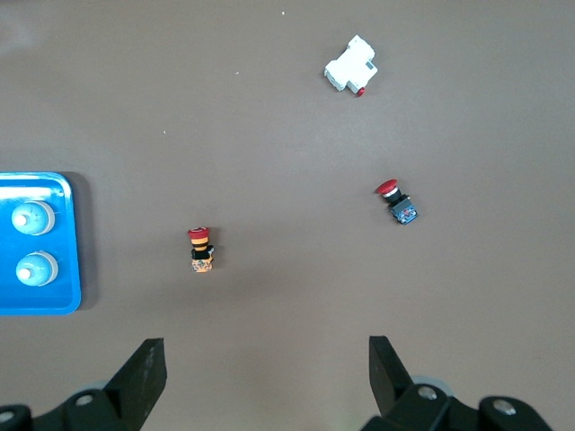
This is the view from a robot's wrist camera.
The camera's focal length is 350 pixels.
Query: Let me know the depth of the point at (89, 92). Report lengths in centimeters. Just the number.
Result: 61.8
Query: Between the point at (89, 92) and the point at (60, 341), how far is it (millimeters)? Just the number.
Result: 484
